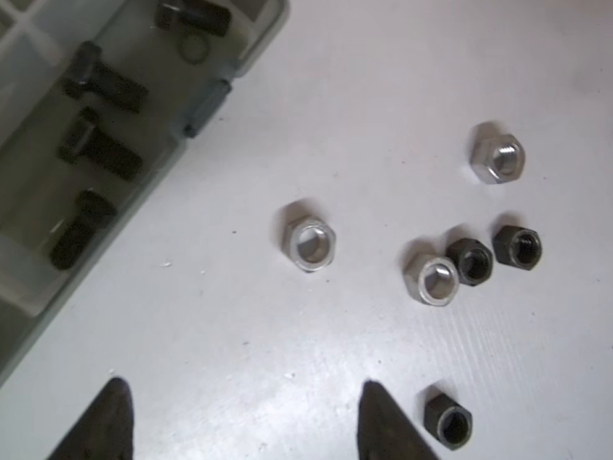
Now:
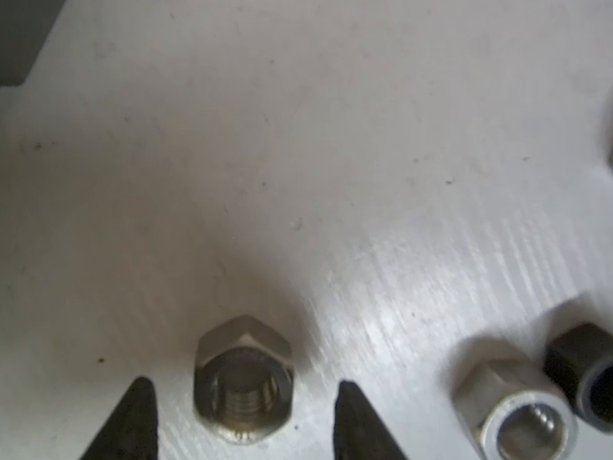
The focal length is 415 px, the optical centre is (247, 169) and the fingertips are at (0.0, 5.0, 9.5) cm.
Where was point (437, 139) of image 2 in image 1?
[398, 143]
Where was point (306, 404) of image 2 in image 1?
[338, 258]
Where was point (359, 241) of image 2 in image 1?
[362, 186]
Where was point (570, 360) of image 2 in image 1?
[456, 249]
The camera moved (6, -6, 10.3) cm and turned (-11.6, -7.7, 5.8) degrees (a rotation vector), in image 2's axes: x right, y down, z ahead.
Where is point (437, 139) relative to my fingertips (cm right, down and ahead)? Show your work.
In image 1: (398, 143)
Lens distortion: small
With the camera's turn undone = (398, 143) rotated by (11.6, 7.7, -5.8) degrees = (464, 32)
Parallax in y = 32 − 139 = -107 px
Pixels from centre = 32 − 169 = -137 px
Depth = (focal length × move down − pixels from centre × move ahead) / parallax = (415 × (-6) − (-137) × 10.3) / (-107) = (-2490 − (-1411.1)) / (-107) = -1078.9 / (-107) = 10.1 cm
Right of the camera = (x − centre x) × depth / focal length = (437 − 247) × 10.1 / 415 = 4.6 cm
Down from the camera = (y − centre y) × depth / focal length = (139 − 169) × 10.1 / 415 = -0.7 cm
Offset = (right, down, depth) − fingertips = (4.6, -0.7, 10.1) − (0.0, 5.0, 9.5) = (4.6, -5.7, 0.6) cm
Is that point where the fingertips would close? no
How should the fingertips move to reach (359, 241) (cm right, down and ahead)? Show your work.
In image 1: (362, 186)
Lens distortion: small
With the camera's turn undone = (362, 186) rotated by (11.6, 7.7, -5.8) degrees = (424, 85)
Parallax in y = 85 − 241 = -156 px
Pixels from centre = 85 − 169 = -84 px
Depth = (focal length × move down − pixels from centre × move ahead) / parallax = (415 × (-6) − (-84) × 10.3) / (-156) = (-2490 − (-865.2)) / (-156) = -1624.8 / (-156) = 10.4 cm
Right of the camera = (x − centre x) × depth / focal length = (359 − 247) × 10.4 / 415 = 2.8 cm
Down from the camera = (y − centre y) × depth / focal length = (241 − 169) × 10.4 / 415 = 1.8 cm
Offset = (right, down, depth) − fingertips = (2.8, 1.8, 10.4) − (0.0, 5.0, 9.5) = (2.8, -3.2, 0.9) cm
Is that point where the fingertips would close? no
